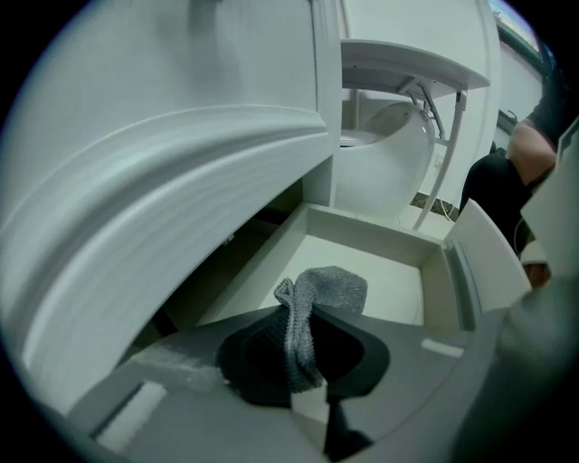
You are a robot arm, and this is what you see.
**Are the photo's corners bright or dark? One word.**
Dark

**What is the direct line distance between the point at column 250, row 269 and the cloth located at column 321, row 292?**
~0.075 m.

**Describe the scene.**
A gripper with black tips holds a grey cloth over an open, pale drawer beneath white furniture. Behind it are a rounded white seat-like object and a flat surface on metal legs. Part of a person in dark clothing is visible at the right edge.

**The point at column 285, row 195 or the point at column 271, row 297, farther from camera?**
The point at column 285, row 195.

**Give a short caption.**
Gripper holding a grey cloth over an open drawer

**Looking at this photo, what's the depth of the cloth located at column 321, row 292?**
~0.112 m.

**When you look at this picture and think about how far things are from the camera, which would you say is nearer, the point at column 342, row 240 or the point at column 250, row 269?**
The point at column 250, row 269.

